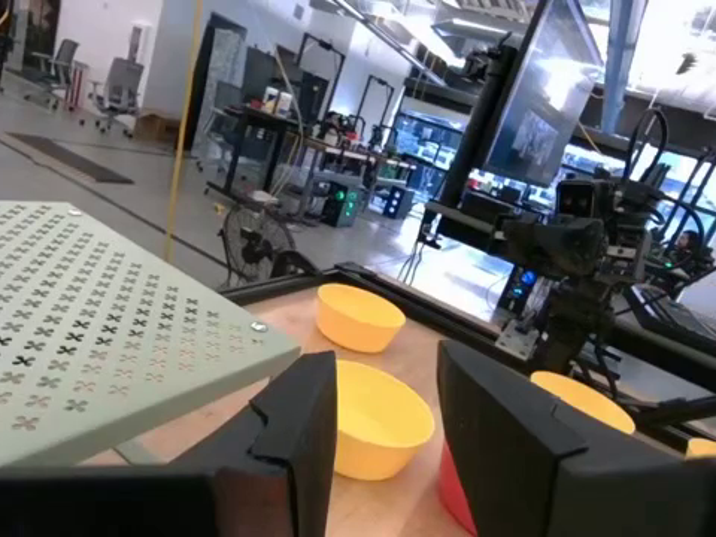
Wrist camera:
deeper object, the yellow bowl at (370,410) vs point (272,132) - point (272,132)
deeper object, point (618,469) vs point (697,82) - point (697,82)
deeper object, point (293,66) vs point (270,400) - point (293,66)
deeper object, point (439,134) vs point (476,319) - point (439,134)
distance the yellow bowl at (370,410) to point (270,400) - 0.4 m
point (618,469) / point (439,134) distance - 4.7 m
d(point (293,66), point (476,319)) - 3.9 m
